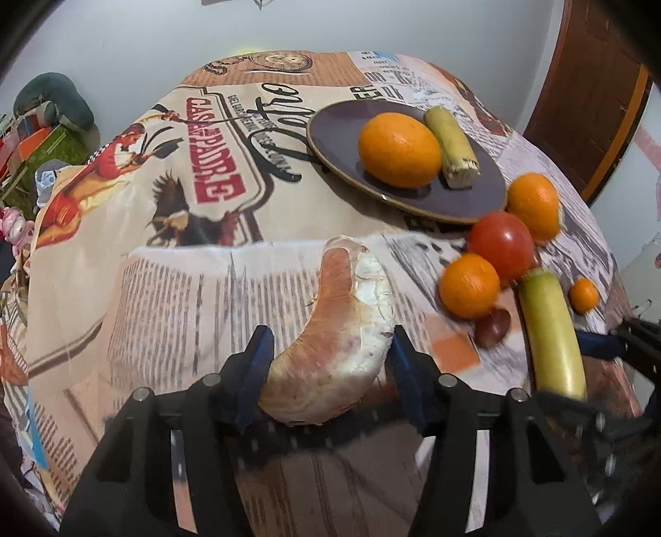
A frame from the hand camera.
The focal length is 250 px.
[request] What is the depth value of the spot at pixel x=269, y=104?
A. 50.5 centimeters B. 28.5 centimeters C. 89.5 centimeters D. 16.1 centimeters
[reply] B.
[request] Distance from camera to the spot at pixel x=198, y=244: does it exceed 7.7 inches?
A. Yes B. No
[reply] B.
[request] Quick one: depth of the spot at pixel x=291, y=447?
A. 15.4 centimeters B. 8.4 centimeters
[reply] B.
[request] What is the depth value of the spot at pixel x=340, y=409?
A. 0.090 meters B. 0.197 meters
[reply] A.
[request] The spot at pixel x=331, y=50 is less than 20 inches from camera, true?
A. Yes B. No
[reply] B.
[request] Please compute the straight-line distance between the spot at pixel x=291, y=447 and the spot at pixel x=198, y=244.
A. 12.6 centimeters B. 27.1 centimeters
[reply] A.
